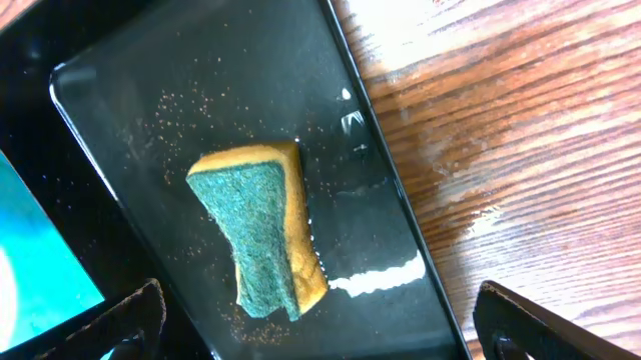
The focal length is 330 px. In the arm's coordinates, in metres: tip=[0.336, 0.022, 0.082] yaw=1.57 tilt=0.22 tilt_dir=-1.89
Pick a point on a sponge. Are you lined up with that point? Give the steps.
Sponge: at (243, 179)
Where the gripper would land: (351, 187)
Offset right in the image ~ -0.047 m
Offset up in the image ~ 0.012 m
Image right, in the arm's axes = (cos(yaw), sin(yaw)) = (cos(1.57), sin(1.57)) = (0.001, 1.000)
Image up, in the arm's axes = (-sin(yaw), cos(yaw)) = (-1.000, 0.001)
Move = offset right * image right + offset up * image up = -0.047 * (0.001, 1.000) + 0.012 * (-1.000, 0.001) = (-0.012, -0.047) m
New position = tip + move = (0.336, 0.022) + (-0.012, -0.047) = (0.324, -0.025) m
Length of the move = sqrt((-0.012)**2 + (-0.047)**2) = 0.049 m
Lined up (within 0.02 m)? 0.049 >= 0.02, so no
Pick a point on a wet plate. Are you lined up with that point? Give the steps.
Wet plate: at (216, 76)
Where the gripper would land: (351, 187)
Offset right in the image ~ -0.072 m
Offset up in the image ~ 0.056 m
Image right, in the arm's axes = (cos(yaw), sin(yaw)) = (cos(1.57), sin(1.57)) = (0.001, 1.000)
Image up, in the arm's axes = (-sin(yaw), cos(yaw)) = (-1.000, 0.001)
Move = offset right * image right + offset up * image up = -0.072 * (0.001, 1.000) + 0.056 * (-1.000, 0.001) = (-0.056, -0.072) m
New position = tip + move = (0.336, 0.022) + (-0.056, -0.072) = (0.280, -0.050) m
Length of the move = sqrt((-0.056)**2 + (-0.072)**2) = 0.091 m
Lined up (within 0.02 m)? 0.091 >= 0.02, so no
